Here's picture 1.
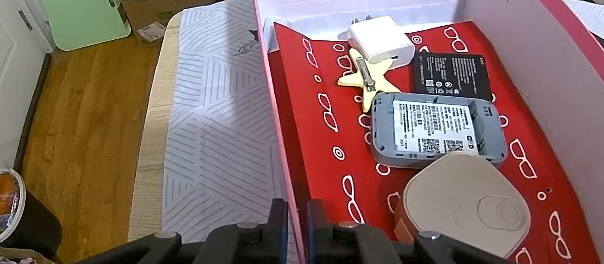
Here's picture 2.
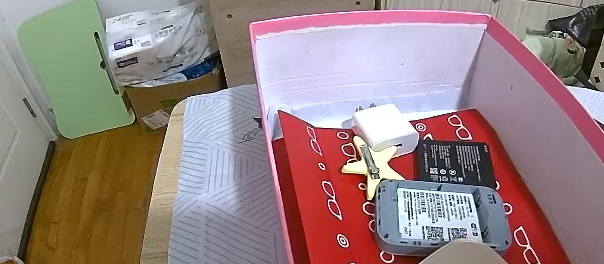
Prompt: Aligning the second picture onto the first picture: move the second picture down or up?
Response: Up.

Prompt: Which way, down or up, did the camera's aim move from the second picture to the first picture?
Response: Down.

